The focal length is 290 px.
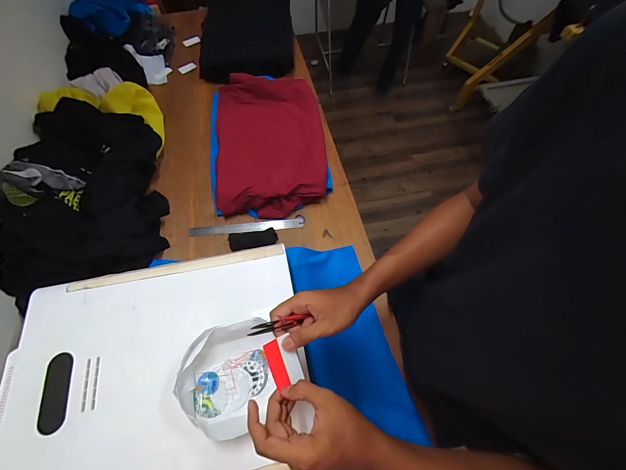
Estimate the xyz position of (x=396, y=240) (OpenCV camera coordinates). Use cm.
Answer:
(48.0, 2.9, 167.9)

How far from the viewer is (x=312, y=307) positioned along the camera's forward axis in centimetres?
38.7

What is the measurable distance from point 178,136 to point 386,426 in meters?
1.037

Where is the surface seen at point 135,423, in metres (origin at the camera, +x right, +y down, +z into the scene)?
(-0.291, 0.309, 0.477)

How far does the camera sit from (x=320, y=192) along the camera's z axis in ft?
2.754

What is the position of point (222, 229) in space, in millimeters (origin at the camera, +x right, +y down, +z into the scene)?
(-255, -15, 823)

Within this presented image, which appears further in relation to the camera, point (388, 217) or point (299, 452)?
point (388, 217)

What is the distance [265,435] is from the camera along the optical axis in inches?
11.79

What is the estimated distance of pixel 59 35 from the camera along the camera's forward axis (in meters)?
1.085

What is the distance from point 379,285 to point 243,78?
0.913 metres

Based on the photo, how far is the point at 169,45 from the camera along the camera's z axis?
119.7 centimetres

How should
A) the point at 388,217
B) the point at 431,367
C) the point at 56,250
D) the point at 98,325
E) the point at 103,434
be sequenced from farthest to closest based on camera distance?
the point at 388,217, the point at 56,250, the point at 98,325, the point at 103,434, the point at 431,367

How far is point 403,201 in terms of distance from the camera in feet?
5.928

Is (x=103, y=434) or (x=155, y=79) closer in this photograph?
(x=103, y=434)

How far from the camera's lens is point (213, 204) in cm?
84.6

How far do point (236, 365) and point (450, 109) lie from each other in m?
2.373

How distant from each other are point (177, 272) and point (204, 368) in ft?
0.645

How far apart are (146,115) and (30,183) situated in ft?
1.323

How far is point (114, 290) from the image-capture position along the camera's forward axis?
1.868ft

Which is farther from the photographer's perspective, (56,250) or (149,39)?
(149,39)

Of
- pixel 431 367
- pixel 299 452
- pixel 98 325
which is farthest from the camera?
pixel 98 325

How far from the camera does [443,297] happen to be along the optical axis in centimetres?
42.3

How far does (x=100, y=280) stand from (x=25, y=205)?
34.4 centimetres
